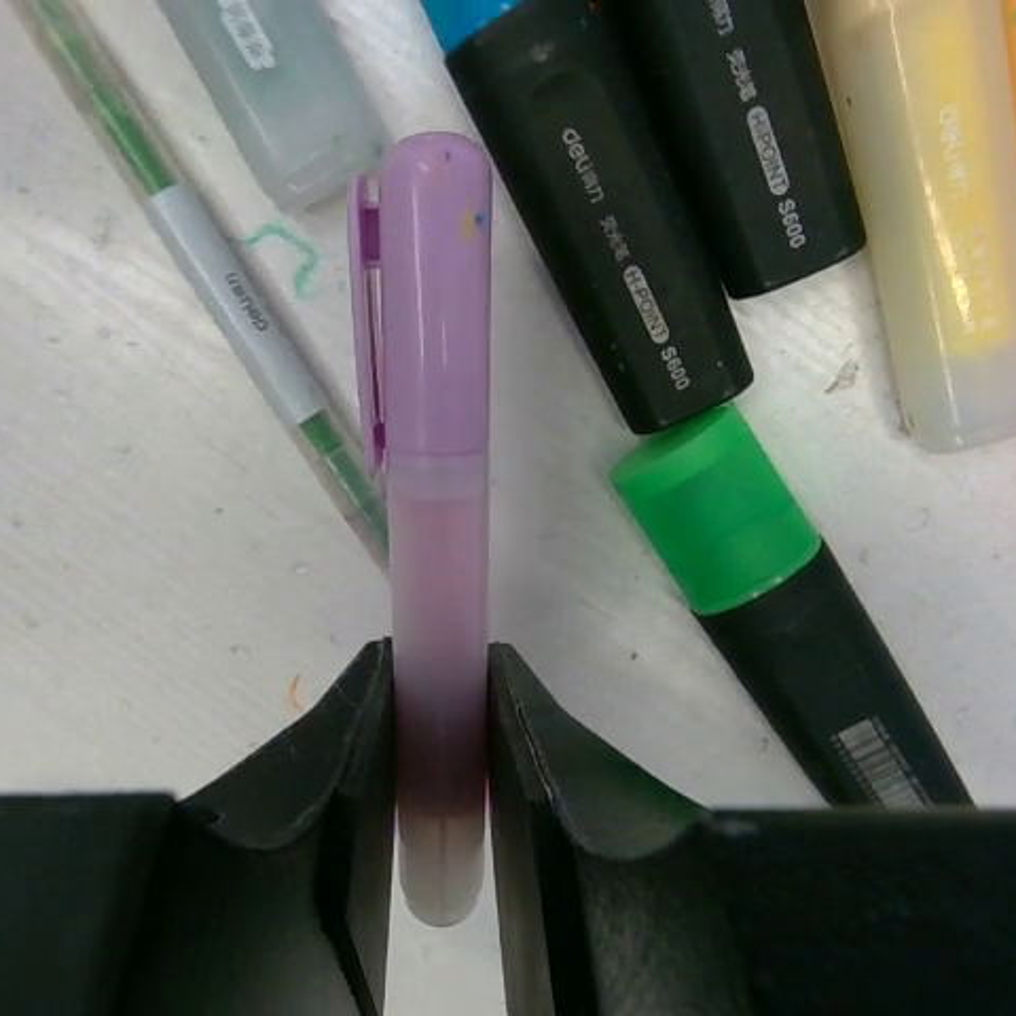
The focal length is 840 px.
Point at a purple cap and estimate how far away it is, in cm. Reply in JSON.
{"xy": [424, 233], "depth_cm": 10.2}
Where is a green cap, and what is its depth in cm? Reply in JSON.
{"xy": [701, 487], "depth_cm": 14.8}
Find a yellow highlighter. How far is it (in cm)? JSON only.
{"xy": [919, 73], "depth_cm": 12.5}
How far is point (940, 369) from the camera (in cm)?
14.0
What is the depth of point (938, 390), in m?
0.14
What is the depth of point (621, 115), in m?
0.13
